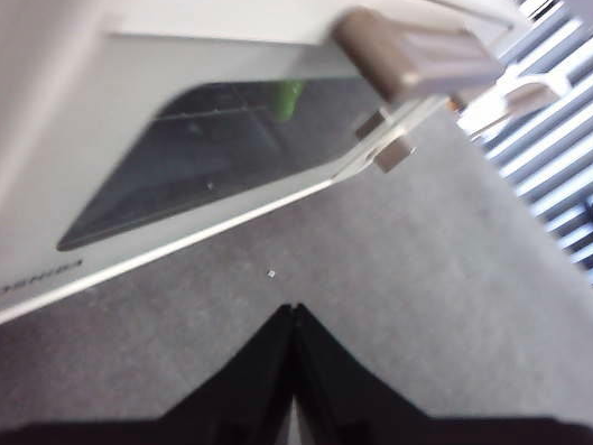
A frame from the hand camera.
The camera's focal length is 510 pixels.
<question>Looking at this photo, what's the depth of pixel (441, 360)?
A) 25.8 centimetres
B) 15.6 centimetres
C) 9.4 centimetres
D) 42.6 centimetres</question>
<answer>D</answer>
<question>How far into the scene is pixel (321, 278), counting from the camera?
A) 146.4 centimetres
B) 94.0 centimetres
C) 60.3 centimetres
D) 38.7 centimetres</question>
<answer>D</answer>
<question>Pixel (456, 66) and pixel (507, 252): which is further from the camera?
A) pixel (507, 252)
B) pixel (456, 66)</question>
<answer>A</answer>
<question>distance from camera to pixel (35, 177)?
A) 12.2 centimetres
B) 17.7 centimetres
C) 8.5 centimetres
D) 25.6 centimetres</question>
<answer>A</answer>
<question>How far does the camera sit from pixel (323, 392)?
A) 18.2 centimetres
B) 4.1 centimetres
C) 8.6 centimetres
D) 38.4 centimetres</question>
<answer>C</answer>
